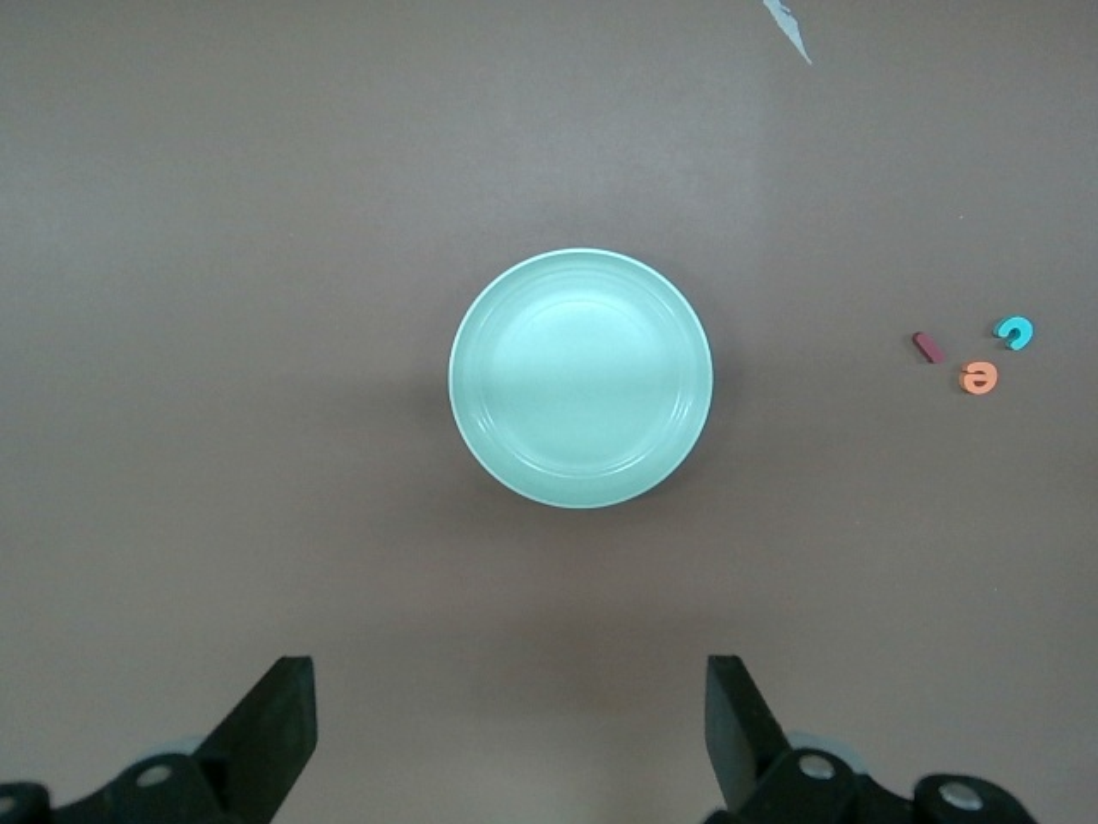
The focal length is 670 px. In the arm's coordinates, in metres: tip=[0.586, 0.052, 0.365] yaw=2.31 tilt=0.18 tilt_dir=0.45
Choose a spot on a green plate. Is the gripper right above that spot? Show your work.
Green plate: pixel (584, 380)
Spot straight below the gripper: (564, 378)
Gap right in the picture ≈ 0.015 m
Gap up in the picture ≈ -0.001 m
Picture right, in the arm's axes = (cos(yaw), sin(yaw)) = (cos(2.31), sin(2.31)) = (-0.674, 0.739)
Picture up, in the arm's axes = (-sin(yaw), cos(yaw)) = (-0.739, -0.674)
Move = gap right × picture right + gap up × picture up = 0.015 × (-0.674, 0.739) + (-0.001) × (-0.739, -0.674) = (-0.009, 0.012) m
New position = tip + move = (0.586, 0.052) + (-0.009, 0.012) = (0.577, 0.064) m
Distance to move = √((-0.009)² + 0.012²) = 0.015 m
Lined up (within 0.02 m)? 0.015 < 0.02, so yes
